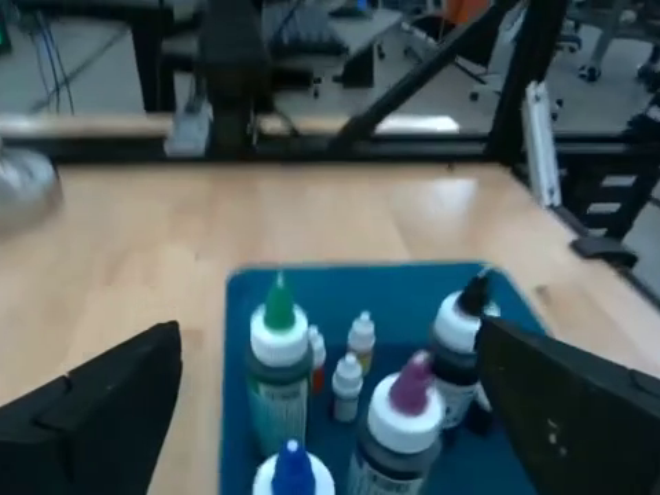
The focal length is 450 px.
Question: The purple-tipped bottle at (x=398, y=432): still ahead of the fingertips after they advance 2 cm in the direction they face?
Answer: yes

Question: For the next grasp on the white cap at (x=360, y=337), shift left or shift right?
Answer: Right, that's it.

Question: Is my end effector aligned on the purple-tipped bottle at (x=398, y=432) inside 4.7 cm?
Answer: no

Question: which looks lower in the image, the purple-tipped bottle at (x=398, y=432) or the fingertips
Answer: In the image, the purple-tipped bottle at (x=398, y=432) appears lower than the fingertips.

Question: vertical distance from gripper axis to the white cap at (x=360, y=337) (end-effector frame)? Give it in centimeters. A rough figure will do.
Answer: That's 8 cm down, gripper frame.

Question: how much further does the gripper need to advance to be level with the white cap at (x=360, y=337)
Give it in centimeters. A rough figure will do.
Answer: Approximately 13 cm.

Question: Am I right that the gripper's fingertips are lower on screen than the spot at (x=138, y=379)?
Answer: No.

